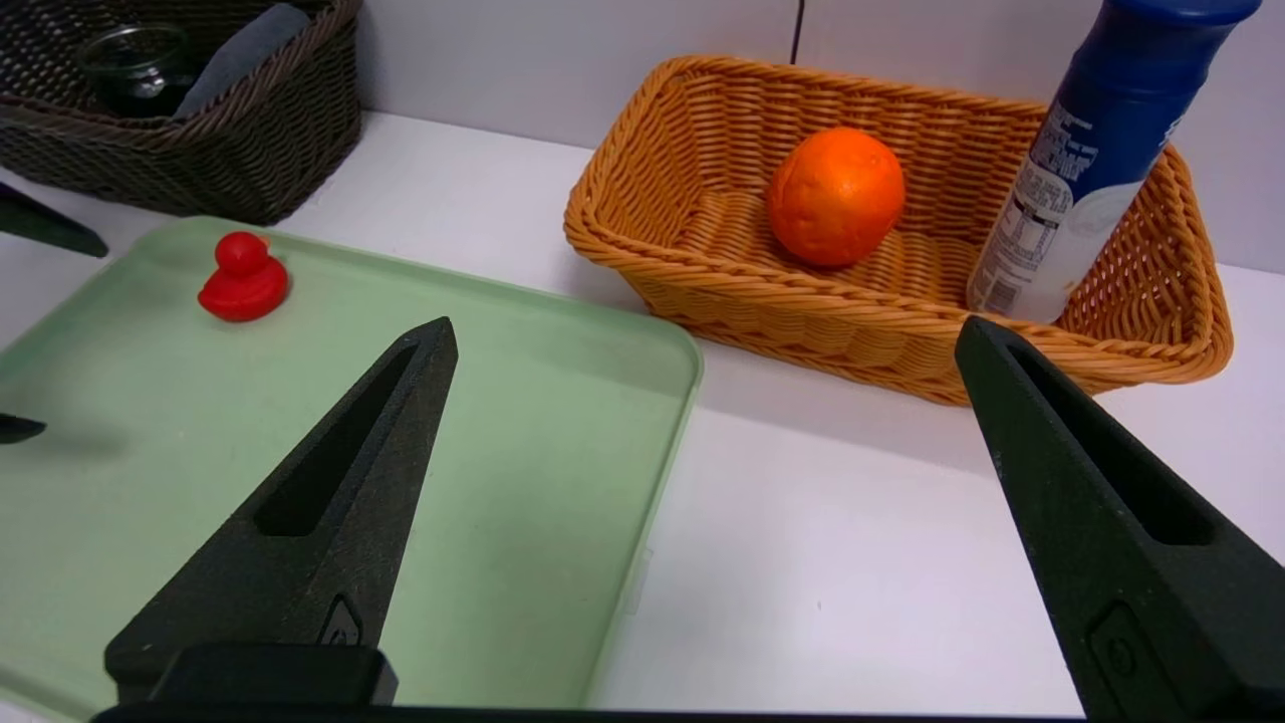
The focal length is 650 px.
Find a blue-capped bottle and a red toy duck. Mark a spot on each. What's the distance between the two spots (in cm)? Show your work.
Blue-capped bottle: at (1144, 56), depth ≈ 23.8 cm
Red toy duck: at (247, 287), depth ≈ 37.9 cm
Difference across the image ≈ 42.4 cm
Depth difference = 37.9 - 23.8 = 14.1 cm
Straight-line distance = √(difference across the image² + depth difference²) = √(42.4² + 14.1²) = 44.7 cm
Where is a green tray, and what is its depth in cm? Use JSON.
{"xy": [176, 395], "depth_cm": 35.6}
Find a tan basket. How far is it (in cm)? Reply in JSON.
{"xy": [667, 217], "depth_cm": 40.6}
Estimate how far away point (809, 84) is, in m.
0.398
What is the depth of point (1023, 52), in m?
0.359
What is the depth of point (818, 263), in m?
0.380
